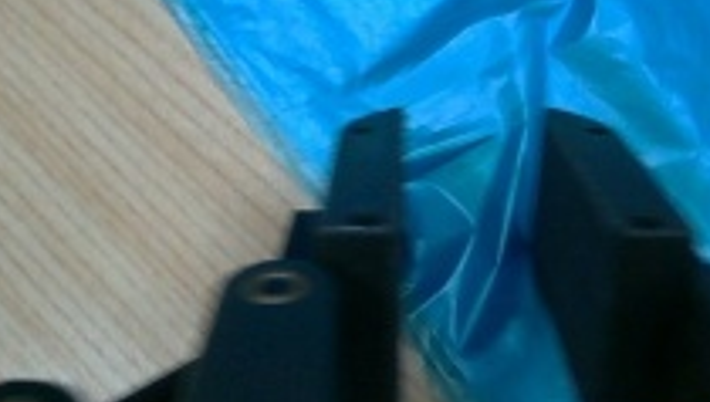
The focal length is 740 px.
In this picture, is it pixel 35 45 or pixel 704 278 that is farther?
pixel 35 45

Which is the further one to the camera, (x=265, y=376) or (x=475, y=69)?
(x=475, y=69)

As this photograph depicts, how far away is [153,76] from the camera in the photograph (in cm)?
12.3

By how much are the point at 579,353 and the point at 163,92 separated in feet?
0.25

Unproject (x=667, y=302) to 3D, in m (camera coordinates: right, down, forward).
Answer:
(0.031, 0.010, 0.072)

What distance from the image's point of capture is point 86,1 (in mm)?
127

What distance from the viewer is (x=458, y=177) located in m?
0.10

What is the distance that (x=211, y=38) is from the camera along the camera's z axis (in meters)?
0.12

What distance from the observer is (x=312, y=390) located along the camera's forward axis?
0.06m

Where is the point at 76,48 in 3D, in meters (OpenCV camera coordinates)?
(-0.047, -0.026, 0.125)

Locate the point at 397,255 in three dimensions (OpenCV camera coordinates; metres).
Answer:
(0.004, 0.005, 0.075)

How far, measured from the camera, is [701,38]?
4.63 inches

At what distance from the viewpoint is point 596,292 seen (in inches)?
2.94

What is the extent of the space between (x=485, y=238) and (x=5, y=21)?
0.298 feet

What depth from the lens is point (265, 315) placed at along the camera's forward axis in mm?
68

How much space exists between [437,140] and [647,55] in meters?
0.04

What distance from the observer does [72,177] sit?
0.390 feet

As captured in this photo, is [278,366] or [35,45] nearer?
[278,366]

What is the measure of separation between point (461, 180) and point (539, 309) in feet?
0.06

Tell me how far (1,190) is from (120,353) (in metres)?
0.03
